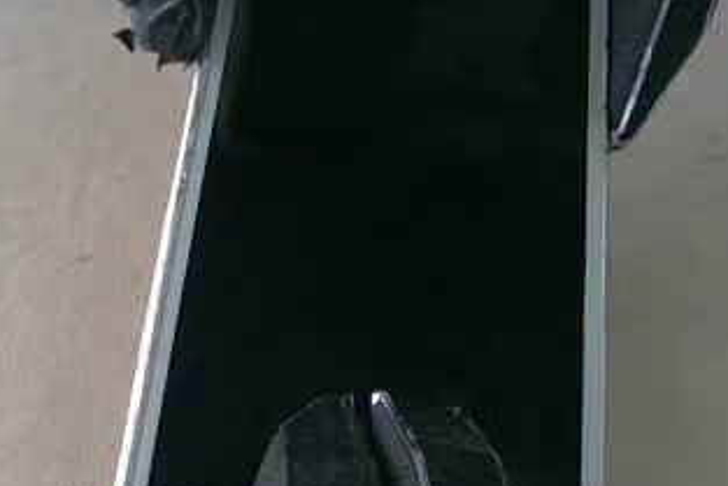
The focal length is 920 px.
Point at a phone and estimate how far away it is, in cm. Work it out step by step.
Pixel: (384, 219)
Opposite edges: (167, 224), (604, 229)
Apparent size = √((604 − 167)² + (229 − 224)²) = 437 px
Physical size ≈ 5.9 cm
Distance = focal length × physical size / apparent size = 920 × 5.9 / 437 = 12.4 cm
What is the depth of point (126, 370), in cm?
12.7
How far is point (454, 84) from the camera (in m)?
0.129
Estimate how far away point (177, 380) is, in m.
0.111
